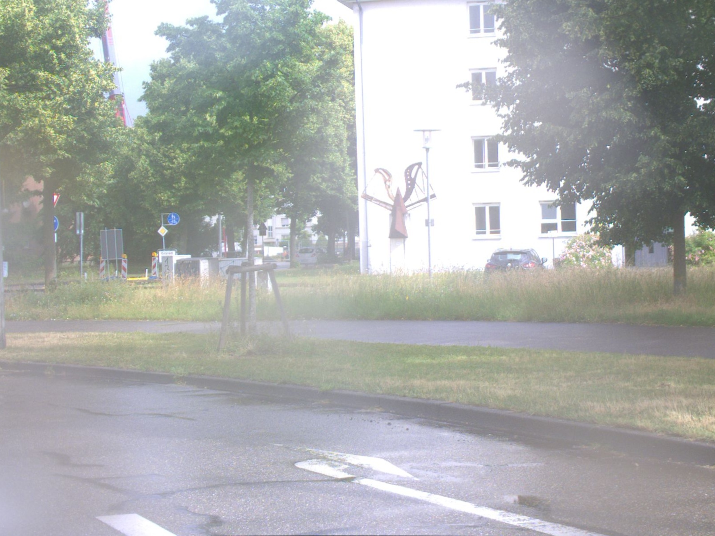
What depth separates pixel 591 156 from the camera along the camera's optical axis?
26.8m

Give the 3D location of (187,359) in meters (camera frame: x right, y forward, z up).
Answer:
(-2.19, 19.70, -1.17)

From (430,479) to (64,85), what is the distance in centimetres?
1799

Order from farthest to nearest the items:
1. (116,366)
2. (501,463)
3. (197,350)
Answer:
(197,350)
(116,366)
(501,463)

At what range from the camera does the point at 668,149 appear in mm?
25033

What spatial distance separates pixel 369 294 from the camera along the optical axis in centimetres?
2932

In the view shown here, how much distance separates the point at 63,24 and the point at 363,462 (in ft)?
58.3

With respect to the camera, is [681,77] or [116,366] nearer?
[116,366]

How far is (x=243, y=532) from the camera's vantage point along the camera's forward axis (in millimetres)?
8149

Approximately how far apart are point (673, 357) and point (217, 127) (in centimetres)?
678

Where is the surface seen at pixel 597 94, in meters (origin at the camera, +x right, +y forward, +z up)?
(3.88, 24.79, 2.79)

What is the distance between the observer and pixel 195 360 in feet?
64.5

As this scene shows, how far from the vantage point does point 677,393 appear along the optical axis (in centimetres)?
1381

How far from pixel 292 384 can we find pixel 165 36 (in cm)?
709

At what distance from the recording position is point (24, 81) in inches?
1154

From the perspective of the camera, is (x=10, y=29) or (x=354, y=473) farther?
(x=10, y=29)

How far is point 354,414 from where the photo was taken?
15027mm

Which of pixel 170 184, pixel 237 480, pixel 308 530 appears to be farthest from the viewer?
pixel 170 184

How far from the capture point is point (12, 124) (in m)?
26.1

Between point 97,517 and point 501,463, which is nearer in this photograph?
point 97,517

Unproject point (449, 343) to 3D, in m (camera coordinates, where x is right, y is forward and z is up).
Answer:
(1.28, 21.36, -1.05)

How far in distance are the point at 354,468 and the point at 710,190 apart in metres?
16.2

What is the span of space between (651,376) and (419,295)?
14397mm
